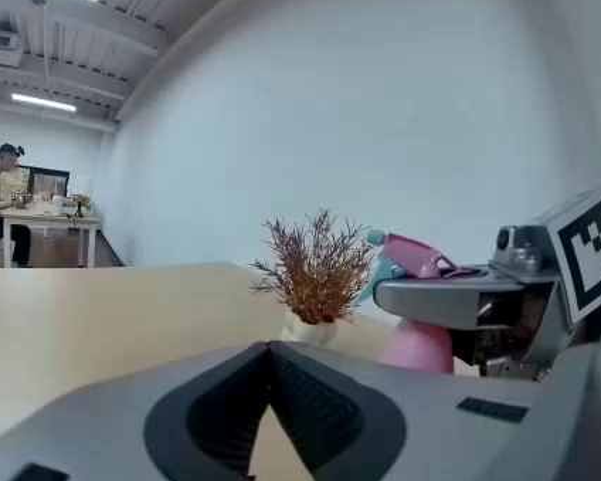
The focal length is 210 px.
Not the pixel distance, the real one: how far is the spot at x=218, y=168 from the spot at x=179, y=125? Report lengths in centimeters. 81.7 centimeters.
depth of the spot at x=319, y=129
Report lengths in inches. 29.8 inches.
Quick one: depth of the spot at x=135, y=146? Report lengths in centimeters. 210.9 centimeters.
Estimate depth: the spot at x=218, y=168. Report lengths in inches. 43.2 inches.
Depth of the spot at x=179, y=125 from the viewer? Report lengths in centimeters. 143.4 centimeters.
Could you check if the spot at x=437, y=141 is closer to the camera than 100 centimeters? Yep.
